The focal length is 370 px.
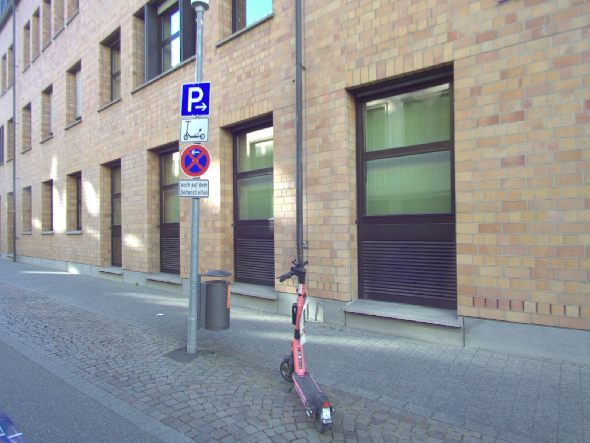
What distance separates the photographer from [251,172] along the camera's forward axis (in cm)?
739

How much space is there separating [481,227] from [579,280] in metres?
1.05

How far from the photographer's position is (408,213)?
17.6 feet

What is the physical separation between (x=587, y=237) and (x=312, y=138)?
369cm

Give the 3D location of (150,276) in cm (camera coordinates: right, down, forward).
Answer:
(-368, 137, 921)

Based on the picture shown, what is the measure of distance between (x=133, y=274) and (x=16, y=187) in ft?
41.7

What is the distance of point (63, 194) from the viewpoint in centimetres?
1332

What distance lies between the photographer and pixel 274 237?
6.92 m

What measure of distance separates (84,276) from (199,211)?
6704 mm

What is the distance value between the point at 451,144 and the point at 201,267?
17.5 ft

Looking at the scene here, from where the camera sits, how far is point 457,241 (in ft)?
16.4

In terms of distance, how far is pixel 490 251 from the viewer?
176 inches

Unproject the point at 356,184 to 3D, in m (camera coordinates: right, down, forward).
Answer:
(0.94, -0.56, 5.71)

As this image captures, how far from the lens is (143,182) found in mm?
9376

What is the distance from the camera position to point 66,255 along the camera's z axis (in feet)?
42.9

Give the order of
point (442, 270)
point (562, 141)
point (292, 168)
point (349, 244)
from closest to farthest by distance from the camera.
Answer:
point (562, 141) → point (442, 270) → point (349, 244) → point (292, 168)

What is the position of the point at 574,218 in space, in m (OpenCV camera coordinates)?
(2.95, -0.03, 4.04)

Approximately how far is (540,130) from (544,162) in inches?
13.6

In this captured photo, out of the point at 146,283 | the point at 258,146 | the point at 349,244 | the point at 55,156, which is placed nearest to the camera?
the point at 349,244

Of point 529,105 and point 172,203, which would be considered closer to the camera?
point 529,105

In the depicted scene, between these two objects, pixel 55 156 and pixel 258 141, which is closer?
pixel 258 141

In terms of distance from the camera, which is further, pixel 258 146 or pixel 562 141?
pixel 258 146

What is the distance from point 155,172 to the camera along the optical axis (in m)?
9.51
